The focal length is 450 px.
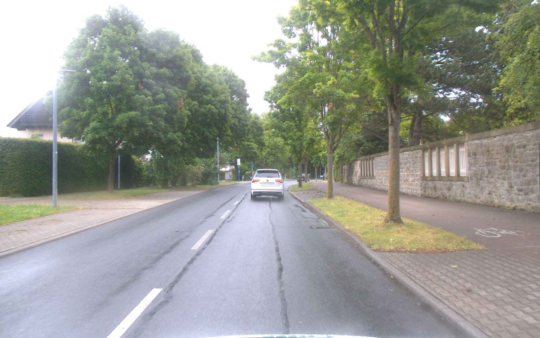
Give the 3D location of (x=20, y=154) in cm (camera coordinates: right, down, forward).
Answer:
(-1311, -59, 2348)

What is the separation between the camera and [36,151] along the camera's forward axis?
80.7 feet

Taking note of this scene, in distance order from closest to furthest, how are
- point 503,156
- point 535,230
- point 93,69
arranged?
point 535,230, point 503,156, point 93,69

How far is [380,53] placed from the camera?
955cm

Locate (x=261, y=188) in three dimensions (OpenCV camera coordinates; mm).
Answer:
(-670, 1088, 23722)

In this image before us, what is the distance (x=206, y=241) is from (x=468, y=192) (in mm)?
11075

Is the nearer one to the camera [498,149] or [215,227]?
[215,227]

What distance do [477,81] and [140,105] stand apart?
1888 cm

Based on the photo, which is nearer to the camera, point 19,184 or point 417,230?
point 417,230

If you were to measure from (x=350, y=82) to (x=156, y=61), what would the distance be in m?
12.3

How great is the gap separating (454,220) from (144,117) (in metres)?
17.1

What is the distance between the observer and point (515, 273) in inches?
250

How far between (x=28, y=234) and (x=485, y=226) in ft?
34.7

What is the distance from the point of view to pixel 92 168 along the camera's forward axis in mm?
31444

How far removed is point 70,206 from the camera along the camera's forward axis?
1948cm

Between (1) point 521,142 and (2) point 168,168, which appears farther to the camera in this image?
(2) point 168,168

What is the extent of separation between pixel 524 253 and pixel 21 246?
30.3 feet

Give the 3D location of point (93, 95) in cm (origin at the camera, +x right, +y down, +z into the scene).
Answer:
(-963, -360, 2423)

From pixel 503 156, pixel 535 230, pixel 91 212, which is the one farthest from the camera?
pixel 91 212

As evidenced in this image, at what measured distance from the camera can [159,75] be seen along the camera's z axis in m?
25.2

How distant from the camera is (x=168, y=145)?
83.6 ft

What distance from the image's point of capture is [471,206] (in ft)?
51.5

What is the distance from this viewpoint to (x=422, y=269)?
710 cm
